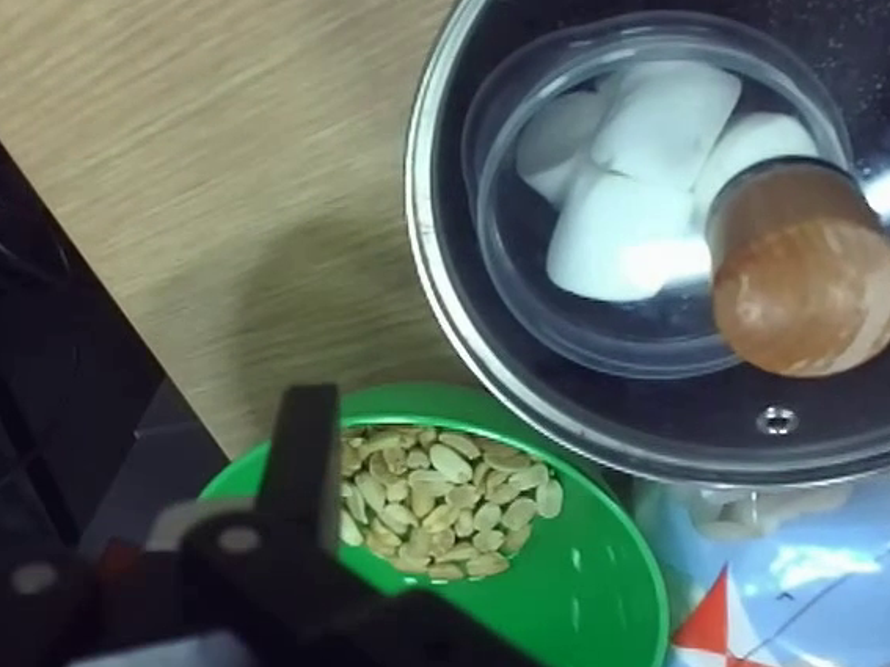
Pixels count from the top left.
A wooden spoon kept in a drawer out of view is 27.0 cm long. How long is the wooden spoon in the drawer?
The wooden spoon is 27.0 cm long.

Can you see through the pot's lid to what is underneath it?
Yes, you can.

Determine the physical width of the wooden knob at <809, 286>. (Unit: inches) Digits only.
1.3

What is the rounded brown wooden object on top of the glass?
It is the knob used to lift the pot's lid.

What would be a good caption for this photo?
A robot gripper reaches over a green bowl of nuts beside a pot with a glass lid.

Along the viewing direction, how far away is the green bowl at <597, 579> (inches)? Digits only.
14.6

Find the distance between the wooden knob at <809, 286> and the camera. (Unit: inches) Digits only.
8.0

